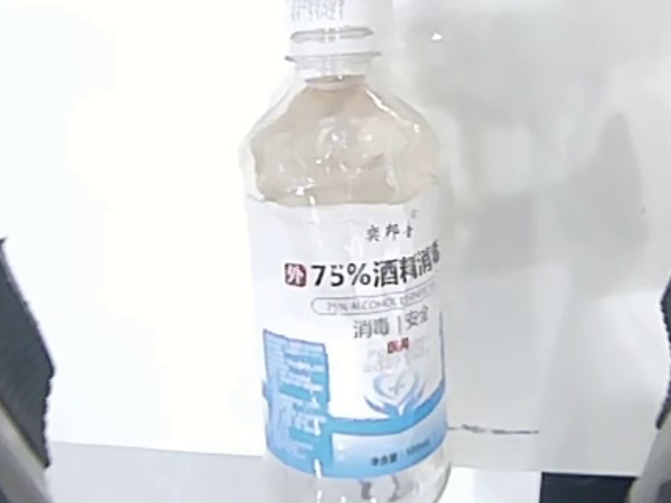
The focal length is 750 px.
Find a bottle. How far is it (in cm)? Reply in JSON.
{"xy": [341, 164], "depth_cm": 22.8}
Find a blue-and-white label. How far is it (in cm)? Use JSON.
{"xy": [347, 307], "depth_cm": 23.0}
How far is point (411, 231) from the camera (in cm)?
23.1
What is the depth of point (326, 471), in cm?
23.9
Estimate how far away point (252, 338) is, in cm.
30.0
